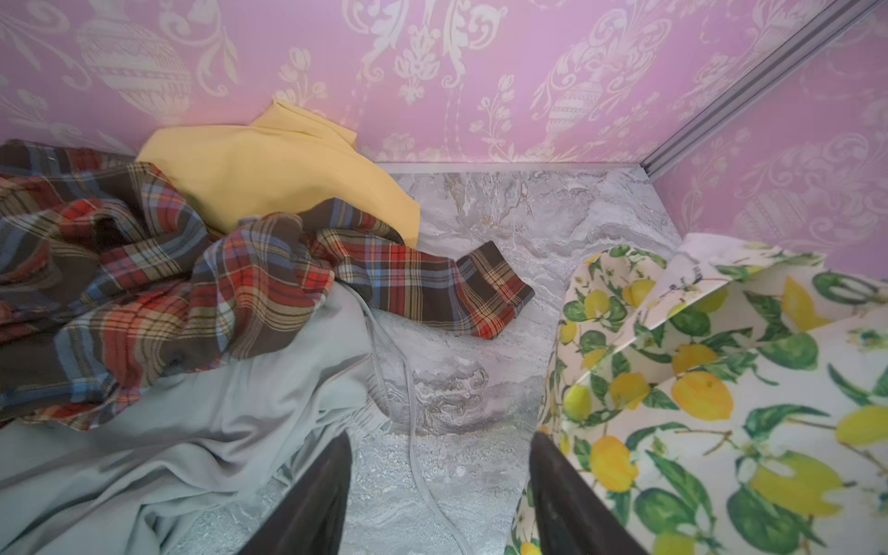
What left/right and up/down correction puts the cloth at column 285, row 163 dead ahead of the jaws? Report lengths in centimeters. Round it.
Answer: 18 to the left; 3 up
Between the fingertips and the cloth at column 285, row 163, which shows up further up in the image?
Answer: the cloth at column 285, row 163
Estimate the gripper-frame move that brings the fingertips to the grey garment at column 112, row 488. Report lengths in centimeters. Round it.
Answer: 24 to the left; 15 down; 8 forward
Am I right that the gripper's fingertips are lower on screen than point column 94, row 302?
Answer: yes
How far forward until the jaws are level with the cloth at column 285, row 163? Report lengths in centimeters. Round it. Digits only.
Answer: 32
